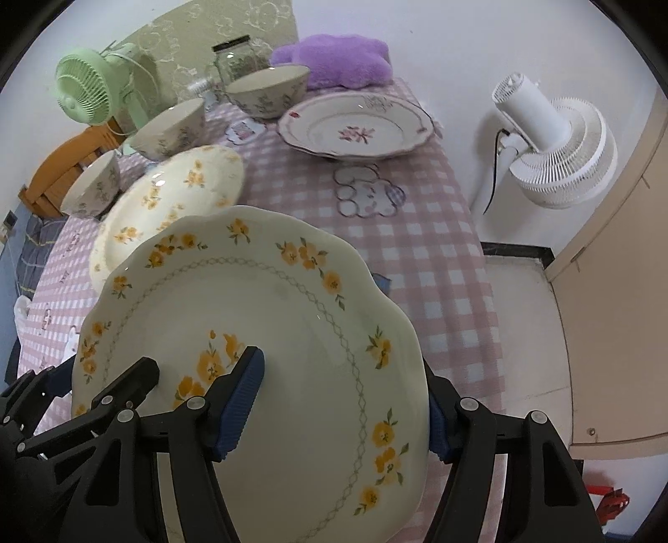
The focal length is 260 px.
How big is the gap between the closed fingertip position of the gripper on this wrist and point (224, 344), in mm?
61

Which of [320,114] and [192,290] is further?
[320,114]

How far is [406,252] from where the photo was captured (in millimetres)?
194

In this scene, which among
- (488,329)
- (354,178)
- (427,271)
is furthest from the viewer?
(354,178)

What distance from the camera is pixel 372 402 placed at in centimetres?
9.7

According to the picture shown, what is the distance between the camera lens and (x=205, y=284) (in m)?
0.141

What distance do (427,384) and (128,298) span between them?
0.589 ft

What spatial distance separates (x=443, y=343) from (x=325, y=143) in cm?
24.4

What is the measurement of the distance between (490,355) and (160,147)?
0.417 metres

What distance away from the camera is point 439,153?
0.252 metres

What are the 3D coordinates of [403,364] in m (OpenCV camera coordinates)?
(0.027, 0.029, 0.089)

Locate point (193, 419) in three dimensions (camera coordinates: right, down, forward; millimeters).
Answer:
(-44, 42, 65)

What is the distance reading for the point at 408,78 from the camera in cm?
40.8

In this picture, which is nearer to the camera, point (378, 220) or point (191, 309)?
point (191, 309)

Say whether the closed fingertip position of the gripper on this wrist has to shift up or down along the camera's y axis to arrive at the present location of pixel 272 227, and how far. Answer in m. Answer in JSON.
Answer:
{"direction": "up", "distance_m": 0.066}

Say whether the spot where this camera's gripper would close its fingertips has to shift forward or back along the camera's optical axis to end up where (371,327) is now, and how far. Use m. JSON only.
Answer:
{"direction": "back", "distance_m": 0.027}

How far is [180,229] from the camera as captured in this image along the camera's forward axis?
0.136 meters

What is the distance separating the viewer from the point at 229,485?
100 mm

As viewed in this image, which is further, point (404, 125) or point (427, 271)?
point (404, 125)

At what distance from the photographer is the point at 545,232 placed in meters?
0.806

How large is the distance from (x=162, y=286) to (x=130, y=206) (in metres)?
0.197

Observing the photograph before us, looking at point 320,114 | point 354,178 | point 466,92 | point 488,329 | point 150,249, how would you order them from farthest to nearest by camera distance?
point 466,92 > point 320,114 > point 354,178 > point 488,329 > point 150,249

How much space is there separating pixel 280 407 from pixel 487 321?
150mm

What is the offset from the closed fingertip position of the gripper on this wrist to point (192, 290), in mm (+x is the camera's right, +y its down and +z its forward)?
(-86, -34, 12)

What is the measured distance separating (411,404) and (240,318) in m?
0.097

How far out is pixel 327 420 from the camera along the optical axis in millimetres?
107

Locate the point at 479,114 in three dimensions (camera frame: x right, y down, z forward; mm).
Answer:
(366, -427, 452)
